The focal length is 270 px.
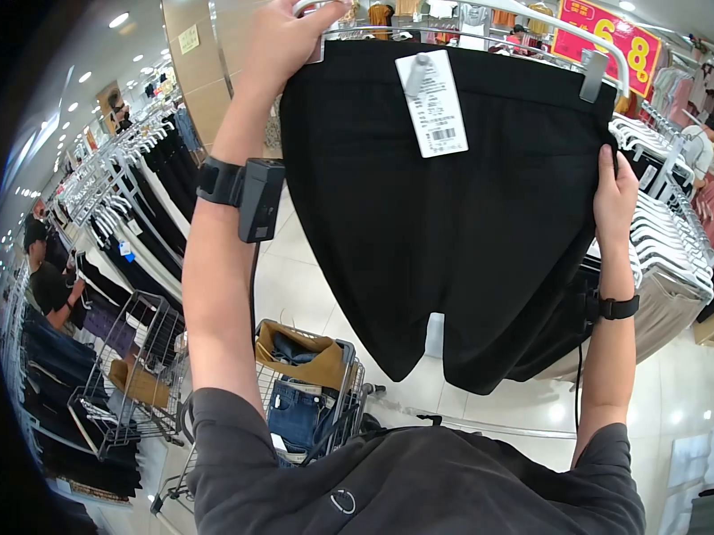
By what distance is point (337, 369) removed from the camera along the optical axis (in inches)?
32.60

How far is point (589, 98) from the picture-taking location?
0.16 meters

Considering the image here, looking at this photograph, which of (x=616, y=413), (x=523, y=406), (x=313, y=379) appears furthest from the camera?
(x=523, y=406)

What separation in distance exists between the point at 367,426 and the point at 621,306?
1.36 m

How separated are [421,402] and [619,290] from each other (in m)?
1.41

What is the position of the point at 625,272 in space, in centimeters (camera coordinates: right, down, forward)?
(30.7, 0.2, 20.3)

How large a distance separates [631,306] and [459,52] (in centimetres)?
35.1

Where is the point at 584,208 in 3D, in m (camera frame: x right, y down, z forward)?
(0.273, -0.077, 0.243)

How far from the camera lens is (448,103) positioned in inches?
8.25

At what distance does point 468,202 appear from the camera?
0.28 m

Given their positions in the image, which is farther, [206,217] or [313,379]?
[313,379]

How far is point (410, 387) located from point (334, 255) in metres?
1.30

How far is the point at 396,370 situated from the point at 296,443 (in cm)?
46.3

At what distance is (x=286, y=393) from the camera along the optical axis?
927 mm

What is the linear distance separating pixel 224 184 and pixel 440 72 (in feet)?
0.69

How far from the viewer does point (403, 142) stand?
24.5cm

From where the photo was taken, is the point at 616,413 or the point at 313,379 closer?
the point at 616,413

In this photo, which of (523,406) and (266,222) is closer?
(266,222)

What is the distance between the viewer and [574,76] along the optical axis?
153 millimetres

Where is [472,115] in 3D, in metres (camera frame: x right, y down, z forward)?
(0.102, -0.147, 0.213)

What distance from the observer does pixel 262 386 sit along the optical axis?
39.99 inches

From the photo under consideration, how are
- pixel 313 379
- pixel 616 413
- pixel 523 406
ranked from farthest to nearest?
pixel 523 406, pixel 313 379, pixel 616 413

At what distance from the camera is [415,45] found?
0.587ft
